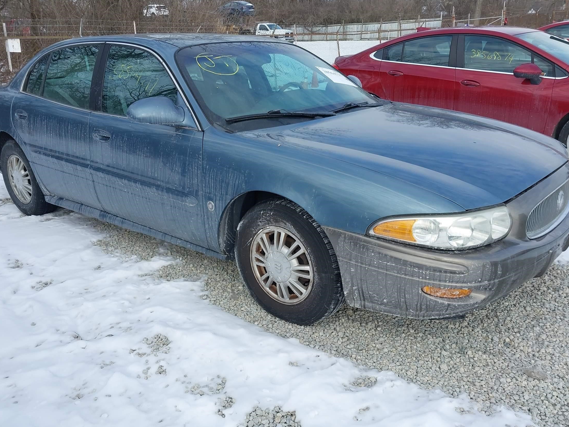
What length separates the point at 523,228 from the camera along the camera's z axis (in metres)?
2.60

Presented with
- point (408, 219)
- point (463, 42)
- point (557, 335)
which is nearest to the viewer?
point (408, 219)

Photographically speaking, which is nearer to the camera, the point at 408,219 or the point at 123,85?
the point at 408,219

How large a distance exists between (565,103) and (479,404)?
451 cm

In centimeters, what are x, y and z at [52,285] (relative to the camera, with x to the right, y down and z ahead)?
(-159, 49, 362)

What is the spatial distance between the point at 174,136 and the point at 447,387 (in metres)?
2.13

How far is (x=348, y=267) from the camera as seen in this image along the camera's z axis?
2654 millimetres

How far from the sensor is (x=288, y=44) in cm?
425

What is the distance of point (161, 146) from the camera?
340 centimetres

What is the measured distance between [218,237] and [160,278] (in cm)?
72

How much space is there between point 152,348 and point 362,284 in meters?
1.19

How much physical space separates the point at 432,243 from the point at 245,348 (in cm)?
115

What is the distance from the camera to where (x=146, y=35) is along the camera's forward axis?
400 centimetres

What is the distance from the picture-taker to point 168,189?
3420 mm

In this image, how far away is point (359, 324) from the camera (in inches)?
121

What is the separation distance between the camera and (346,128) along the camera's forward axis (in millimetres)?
3216

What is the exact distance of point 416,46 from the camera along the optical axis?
679 centimetres

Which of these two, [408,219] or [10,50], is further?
[10,50]

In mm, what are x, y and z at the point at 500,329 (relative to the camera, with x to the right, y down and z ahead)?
(1215, 655, 2967)

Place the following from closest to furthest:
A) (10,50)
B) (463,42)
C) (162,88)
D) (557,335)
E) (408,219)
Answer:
(408,219) < (557,335) < (162,88) < (463,42) < (10,50)

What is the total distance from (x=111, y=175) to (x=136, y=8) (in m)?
15.2

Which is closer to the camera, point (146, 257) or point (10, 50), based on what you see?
point (146, 257)

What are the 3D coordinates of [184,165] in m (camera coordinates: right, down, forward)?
(-0.62, -0.29, 3.29)
